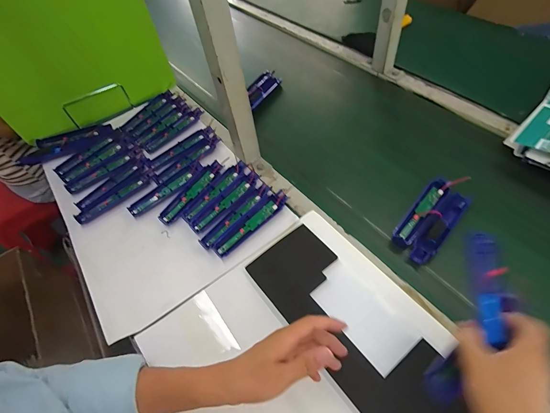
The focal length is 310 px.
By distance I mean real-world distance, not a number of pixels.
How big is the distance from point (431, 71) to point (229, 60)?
756mm

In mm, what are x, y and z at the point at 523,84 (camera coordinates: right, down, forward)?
(694, -341, 854)

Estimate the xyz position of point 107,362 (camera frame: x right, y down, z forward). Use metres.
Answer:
(-0.202, 0.188, 0.370)

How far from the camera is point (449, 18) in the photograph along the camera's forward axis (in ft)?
2.956

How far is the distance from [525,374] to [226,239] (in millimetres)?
426

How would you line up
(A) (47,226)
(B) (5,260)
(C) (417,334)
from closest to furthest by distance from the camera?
(C) (417,334) → (B) (5,260) → (A) (47,226)

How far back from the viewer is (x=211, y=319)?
493 mm

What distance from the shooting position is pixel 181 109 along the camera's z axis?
784mm

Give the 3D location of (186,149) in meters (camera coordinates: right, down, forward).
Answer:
(-0.202, -0.129, 0.698)

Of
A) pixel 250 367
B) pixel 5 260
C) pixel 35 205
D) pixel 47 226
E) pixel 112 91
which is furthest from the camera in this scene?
pixel 47 226

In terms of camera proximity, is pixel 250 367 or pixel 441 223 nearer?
pixel 250 367

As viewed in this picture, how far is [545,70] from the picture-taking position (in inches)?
32.60

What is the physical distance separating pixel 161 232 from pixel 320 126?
0.577m

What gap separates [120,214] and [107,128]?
0.285m

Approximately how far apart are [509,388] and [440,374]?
0.066 meters

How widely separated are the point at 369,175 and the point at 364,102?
0.778ft

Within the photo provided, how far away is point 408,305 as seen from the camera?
47.6 centimetres

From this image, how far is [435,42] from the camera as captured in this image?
935mm

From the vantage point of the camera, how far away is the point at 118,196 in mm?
624

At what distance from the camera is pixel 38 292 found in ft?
2.788

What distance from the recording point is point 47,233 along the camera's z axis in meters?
1.187

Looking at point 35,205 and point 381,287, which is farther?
point 35,205

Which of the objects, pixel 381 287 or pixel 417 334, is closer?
pixel 417 334
